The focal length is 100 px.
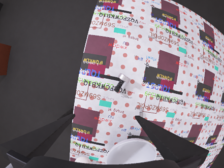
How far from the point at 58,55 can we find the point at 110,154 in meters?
0.937

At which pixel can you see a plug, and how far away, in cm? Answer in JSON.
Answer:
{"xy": [140, 112], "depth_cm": 26.9}

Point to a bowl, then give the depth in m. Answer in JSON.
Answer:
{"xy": [131, 152], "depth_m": 0.283}

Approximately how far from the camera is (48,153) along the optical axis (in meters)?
0.955

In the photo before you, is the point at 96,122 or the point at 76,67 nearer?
the point at 96,122

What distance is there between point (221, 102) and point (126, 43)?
19.16 inches

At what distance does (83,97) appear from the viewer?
275 millimetres

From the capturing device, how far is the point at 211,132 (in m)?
0.289

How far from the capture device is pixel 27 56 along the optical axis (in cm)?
87.6

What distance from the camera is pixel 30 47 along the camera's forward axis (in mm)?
870

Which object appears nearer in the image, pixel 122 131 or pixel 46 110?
pixel 122 131

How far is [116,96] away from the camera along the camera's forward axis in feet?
0.902

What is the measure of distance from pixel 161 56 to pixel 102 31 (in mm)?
178

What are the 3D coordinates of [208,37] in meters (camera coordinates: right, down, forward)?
(0.387, -0.184, 0.263)

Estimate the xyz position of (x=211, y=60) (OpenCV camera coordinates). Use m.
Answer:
(0.386, -0.091, 0.269)

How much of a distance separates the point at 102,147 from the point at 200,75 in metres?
0.407

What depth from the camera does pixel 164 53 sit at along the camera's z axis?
26.8 cm

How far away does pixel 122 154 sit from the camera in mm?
283

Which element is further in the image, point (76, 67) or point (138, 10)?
point (76, 67)

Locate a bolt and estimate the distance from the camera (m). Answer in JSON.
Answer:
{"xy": [121, 82], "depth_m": 0.252}
